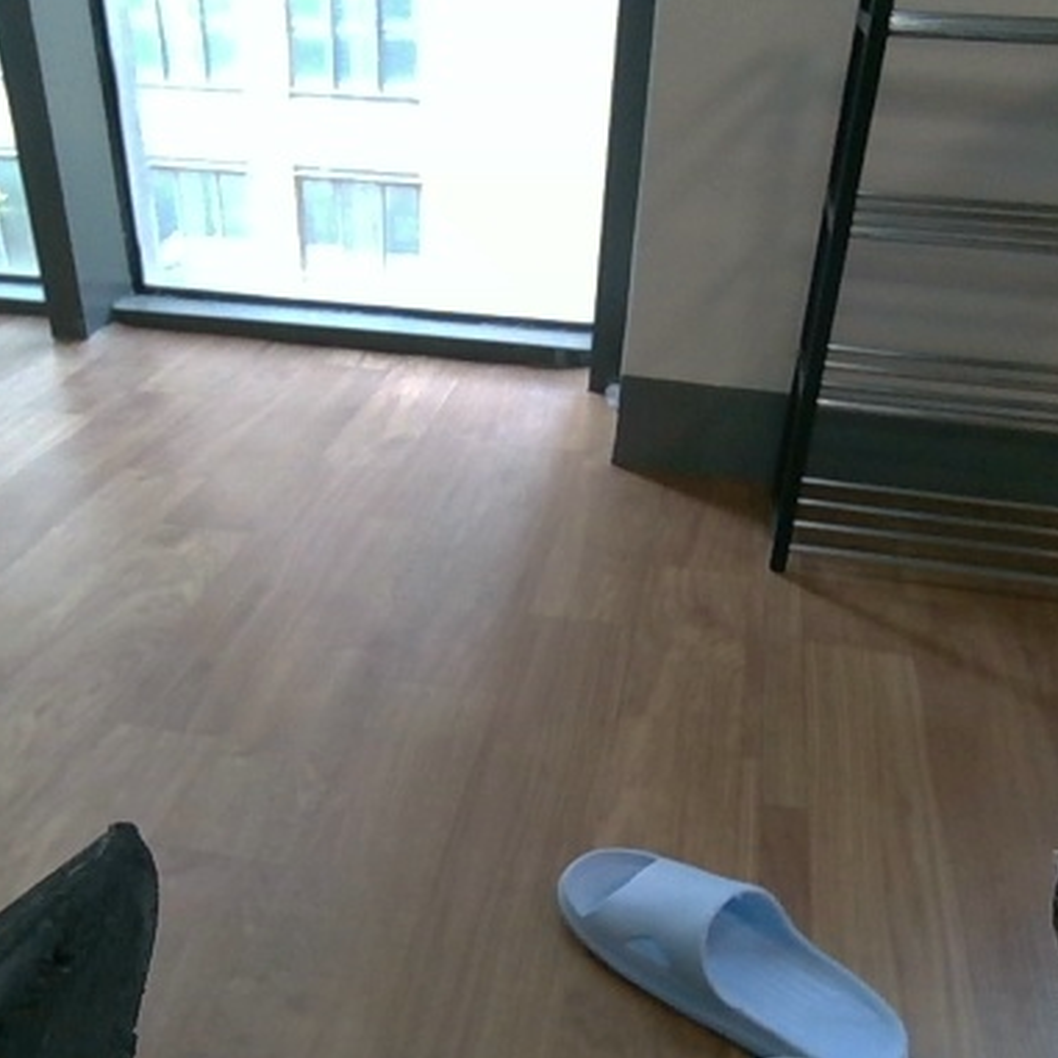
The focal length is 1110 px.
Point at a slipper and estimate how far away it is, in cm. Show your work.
Position in the image: (698, 937)
Edge pixels: (571, 864), (906, 1057)
Size in pixels = sqrt((906 - 571)**2 + (1057 - 864)**2) = 387 px
Real size ~ 23.8 cm
Depth = focal length * real size / size in pixels = 1110 * 23.8 / 387 = 68.3 cm
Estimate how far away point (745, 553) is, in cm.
118.4
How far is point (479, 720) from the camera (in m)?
0.932
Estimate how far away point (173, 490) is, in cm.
131.9
